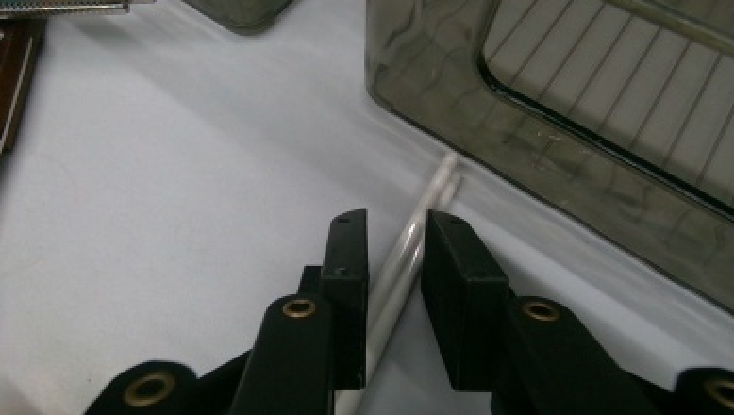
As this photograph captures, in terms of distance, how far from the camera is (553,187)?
0.111m

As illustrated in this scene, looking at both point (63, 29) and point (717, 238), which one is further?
point (63, 29)

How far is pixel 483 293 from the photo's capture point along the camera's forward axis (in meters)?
0.068

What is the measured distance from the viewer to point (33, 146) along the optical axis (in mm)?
123

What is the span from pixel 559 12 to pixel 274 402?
0.156 meters

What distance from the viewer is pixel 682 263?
10.3 cm

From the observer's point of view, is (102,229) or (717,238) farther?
(102,229)

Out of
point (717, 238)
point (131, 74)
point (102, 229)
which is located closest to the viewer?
point (717, 238)

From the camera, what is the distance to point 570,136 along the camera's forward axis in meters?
0.094

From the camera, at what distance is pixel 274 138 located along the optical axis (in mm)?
126

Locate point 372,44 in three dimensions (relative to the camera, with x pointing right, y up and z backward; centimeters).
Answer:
(0.1, 4.4, -11.2)

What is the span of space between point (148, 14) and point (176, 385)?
140mm

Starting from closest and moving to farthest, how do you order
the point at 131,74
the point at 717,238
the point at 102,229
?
1. the point at 717,238
2. the point at 102,229
3. the point at 131,74

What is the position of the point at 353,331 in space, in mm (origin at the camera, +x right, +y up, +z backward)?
(-2, -21, -69)

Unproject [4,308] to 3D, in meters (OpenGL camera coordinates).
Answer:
(-0.095, -0.027, -0.104)

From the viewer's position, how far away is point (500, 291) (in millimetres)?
68

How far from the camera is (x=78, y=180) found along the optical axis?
119 millimetres

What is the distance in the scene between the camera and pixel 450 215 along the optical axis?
8.9 centimetres

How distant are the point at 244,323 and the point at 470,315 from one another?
0.203ft

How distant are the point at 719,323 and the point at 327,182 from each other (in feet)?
0.362

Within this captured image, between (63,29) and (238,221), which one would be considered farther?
(63,29)

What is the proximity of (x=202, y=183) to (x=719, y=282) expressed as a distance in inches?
5.39

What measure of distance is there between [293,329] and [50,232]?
9.5cm
